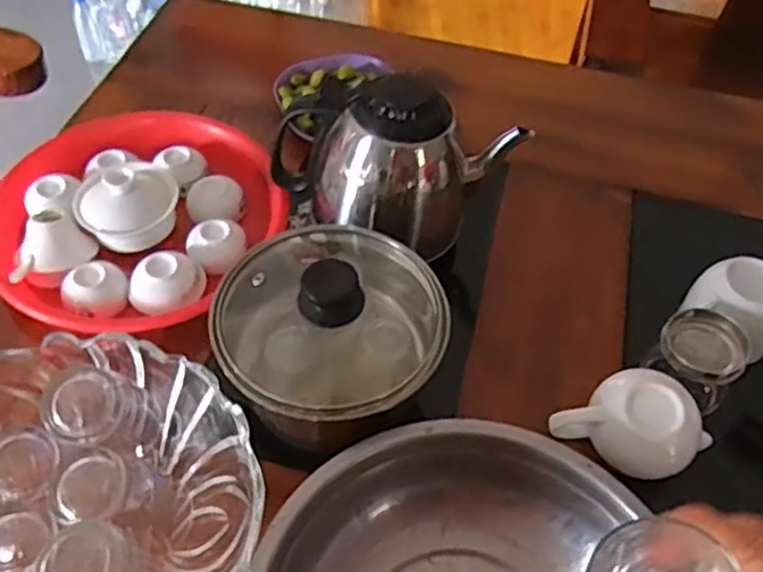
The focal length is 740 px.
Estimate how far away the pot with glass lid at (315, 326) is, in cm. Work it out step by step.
Edge pixels: (208, 335), (450, 335)
Actual size ≈ 17.4 cm
Size in the image = 450 − 208 = 242 px
Depth = focal length × actual size / size in the image = 740 × 17.4 / 242 = 53.2 cm
